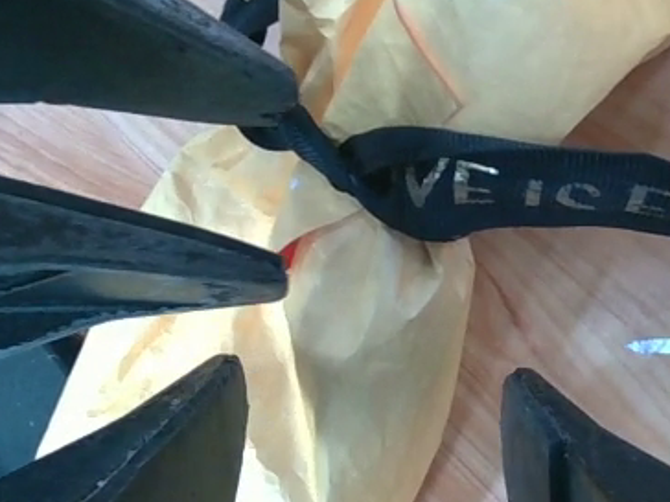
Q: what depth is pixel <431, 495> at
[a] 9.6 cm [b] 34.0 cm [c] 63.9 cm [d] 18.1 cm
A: [d] 18.1 cm
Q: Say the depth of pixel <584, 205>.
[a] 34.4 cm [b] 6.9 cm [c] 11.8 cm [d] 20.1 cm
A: [c] 11.8 cm
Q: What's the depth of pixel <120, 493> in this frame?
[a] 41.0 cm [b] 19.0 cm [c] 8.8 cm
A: [c] 8.8 cm
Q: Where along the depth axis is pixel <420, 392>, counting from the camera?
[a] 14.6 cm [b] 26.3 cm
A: [a] 14.6 cm
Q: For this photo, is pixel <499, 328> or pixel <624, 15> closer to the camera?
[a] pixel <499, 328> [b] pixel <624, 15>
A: [b] pixel <624, 15>
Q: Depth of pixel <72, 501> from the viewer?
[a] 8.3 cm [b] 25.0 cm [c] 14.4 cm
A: [a] 8.3 cm
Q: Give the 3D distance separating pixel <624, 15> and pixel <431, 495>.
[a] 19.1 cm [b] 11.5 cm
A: [b] 11.5 cm
